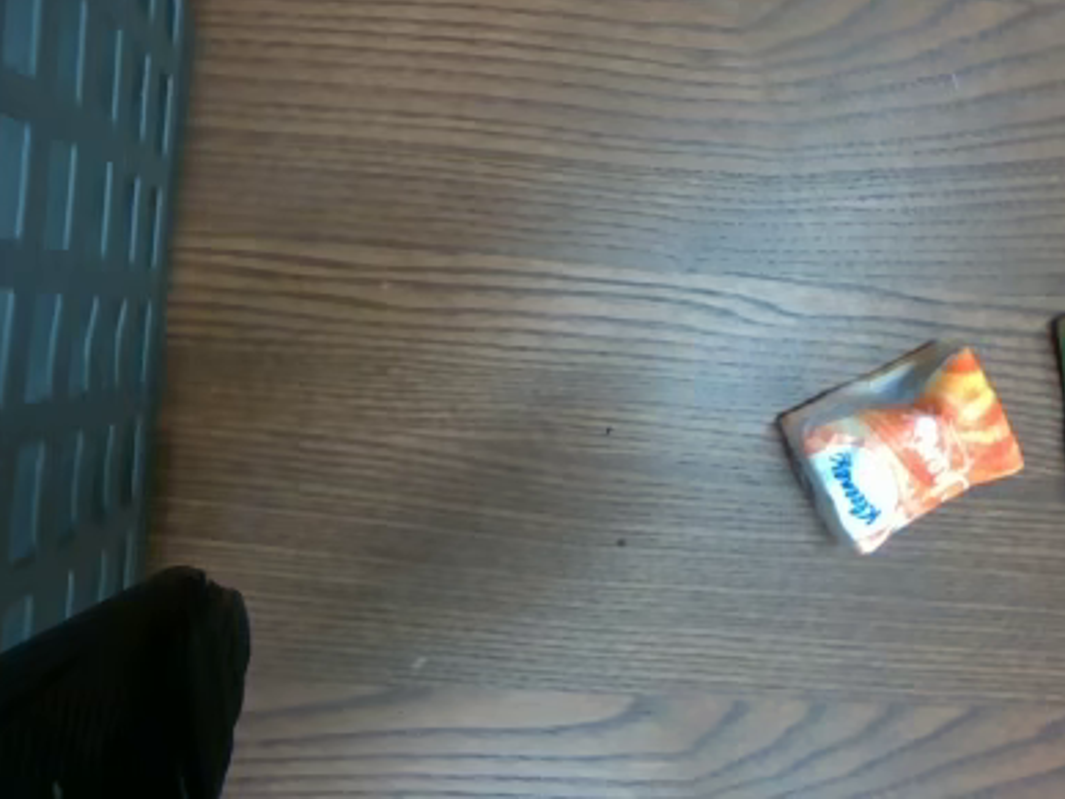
Operator: If the camera swivels sideways, in which direction, left or right, does the small orange packet @ column 904, row 437 get centred before it is lost?
(1) left (2) right
Robot: (2) right
Operator: Suppose the image is mirrored across its vertical midline. Is the small orange packet @ column 904, row 437 then right or left of centre?
(1) left (2) right
Robot: (1) left
